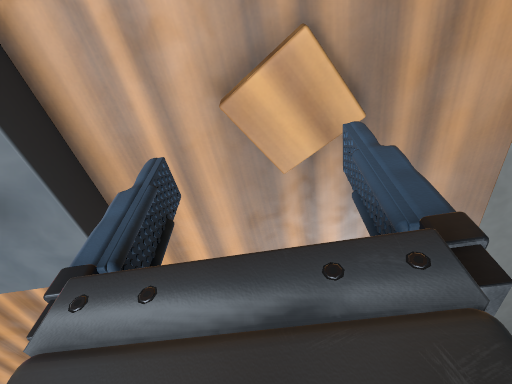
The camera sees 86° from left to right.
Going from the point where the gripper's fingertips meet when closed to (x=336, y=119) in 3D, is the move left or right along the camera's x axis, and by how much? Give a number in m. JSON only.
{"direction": "right", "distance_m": 0.054}

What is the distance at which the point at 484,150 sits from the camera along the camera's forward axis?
0.699 feet

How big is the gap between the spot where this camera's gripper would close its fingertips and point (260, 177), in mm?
74

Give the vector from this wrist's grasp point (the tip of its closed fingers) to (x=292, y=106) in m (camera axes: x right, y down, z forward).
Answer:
(0.024, -0.039, 0.025)

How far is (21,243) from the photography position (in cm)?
21.4

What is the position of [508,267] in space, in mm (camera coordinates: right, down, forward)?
(1313, 393, 1432)

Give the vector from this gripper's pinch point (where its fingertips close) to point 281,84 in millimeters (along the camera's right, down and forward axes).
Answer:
(16, -50, 17)

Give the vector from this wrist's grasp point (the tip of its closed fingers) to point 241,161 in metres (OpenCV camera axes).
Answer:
(-0.011, -0.008, 0.065)

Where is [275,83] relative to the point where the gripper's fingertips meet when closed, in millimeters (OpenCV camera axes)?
(12, -50, 16)

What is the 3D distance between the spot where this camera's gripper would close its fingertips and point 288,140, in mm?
49

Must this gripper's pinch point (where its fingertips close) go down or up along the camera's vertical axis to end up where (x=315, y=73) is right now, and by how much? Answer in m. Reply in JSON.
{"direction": "up", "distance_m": 0.055}

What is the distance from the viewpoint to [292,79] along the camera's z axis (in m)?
0.17

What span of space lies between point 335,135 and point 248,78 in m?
0.07

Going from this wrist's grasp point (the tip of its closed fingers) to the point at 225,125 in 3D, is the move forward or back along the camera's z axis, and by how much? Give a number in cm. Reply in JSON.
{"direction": "forward", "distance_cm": 4.7}

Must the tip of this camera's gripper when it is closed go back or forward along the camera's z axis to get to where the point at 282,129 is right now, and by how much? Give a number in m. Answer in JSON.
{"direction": "forward", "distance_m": 0.034}

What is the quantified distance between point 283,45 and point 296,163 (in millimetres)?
79

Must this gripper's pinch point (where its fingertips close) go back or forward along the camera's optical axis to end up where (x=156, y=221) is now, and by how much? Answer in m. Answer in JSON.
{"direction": "back", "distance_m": 0.023}

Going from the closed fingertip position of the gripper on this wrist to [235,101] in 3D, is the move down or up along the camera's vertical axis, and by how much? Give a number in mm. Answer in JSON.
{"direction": "up", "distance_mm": 42}

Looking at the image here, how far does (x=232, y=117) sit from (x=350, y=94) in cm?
7.6

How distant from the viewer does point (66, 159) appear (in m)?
0.20
